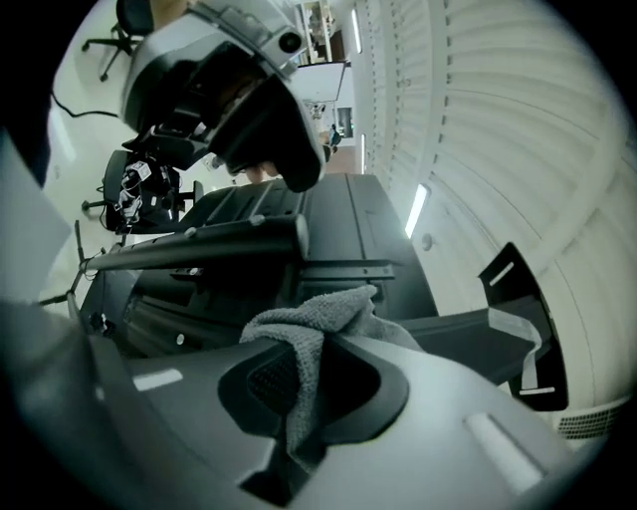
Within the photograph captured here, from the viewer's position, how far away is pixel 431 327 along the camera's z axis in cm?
11.1

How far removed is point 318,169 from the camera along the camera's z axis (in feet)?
0.238

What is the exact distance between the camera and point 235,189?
55.1 cm

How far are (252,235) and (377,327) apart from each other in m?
0.135

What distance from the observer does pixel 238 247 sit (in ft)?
0.451

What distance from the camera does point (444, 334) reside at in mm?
106

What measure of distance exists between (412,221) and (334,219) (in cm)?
171.0

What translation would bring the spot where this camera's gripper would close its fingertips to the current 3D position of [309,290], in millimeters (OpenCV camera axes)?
(-5, -6, 81)

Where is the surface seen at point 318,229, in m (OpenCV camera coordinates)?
(0.001, -0.051, 0.317)

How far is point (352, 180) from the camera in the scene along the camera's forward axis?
48.7 cm

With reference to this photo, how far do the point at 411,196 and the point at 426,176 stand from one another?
0.553 metres

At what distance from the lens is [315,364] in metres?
0.086

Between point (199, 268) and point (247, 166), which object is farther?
point (199, 268)

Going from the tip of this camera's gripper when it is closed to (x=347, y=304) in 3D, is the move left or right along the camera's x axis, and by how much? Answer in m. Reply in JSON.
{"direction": "right", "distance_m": 0.028}

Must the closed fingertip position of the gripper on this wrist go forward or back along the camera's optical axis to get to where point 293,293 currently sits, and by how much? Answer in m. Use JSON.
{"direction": "forward", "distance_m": 0.046}

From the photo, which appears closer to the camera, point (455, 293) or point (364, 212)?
point (364, 212)

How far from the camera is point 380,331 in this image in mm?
107

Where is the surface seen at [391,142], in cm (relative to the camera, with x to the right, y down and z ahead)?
(156.8, -237.2, 261.4)

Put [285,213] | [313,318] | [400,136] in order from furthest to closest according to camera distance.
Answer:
[400,136], [285,213], [313,318]

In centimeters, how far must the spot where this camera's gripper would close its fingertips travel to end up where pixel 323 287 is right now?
8.9

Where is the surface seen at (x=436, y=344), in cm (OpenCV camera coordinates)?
(10.8, 8.3, 10.5)

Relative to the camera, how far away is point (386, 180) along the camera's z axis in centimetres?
321.3

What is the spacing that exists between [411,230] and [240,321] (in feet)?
6.535

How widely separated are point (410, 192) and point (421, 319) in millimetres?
2839

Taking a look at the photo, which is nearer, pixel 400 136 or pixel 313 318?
pixel 313 318

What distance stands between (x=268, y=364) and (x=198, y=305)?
0.139 meters

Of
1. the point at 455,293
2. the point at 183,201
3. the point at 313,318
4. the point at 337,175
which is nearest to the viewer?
the point at 313,318
